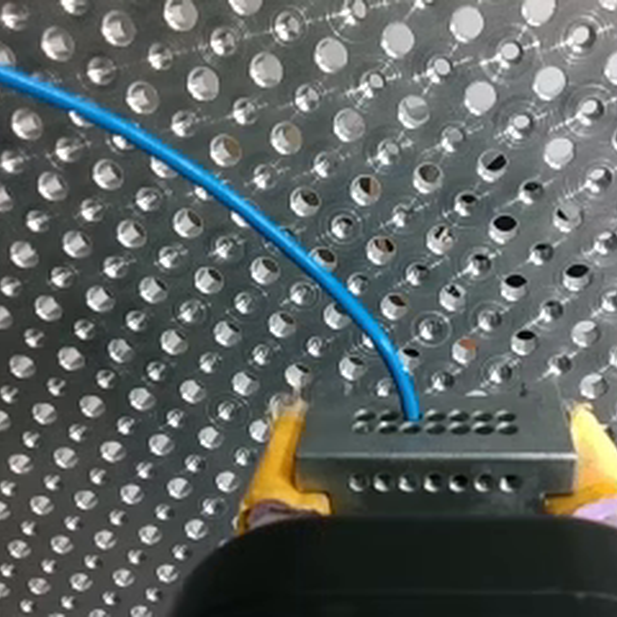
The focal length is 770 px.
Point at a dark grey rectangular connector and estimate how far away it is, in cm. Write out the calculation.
Position in the image: (476, 461)
Edge pixels: (299, 453), (574, 453)
Span in pixels = 574 - 299 = 275 px
Actual span ≈ 4.0 cm
Distance = focal length · actual span / span in pixels = 770 · 4.0 / 275 = 11.2 cm
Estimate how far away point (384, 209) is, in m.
0.24
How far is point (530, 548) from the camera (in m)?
0.08
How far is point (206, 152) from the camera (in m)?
0.24
